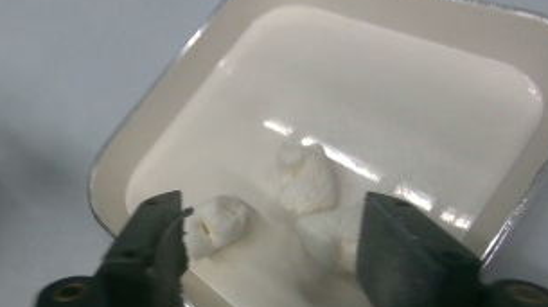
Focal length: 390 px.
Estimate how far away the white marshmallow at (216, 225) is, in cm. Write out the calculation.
True size ≈ 2.0 cm
Edges: (205, 202), (226, 245)
Size in pixels = √((226 − 205)² + (245 − 202)²) = 48 px
Distance = focal length × true size / size in pixels = 390 × 2.0 / 48 = 16.2 cm
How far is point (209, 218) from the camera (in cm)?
15.6
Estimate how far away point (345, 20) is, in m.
0.18
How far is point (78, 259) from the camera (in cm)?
18.6
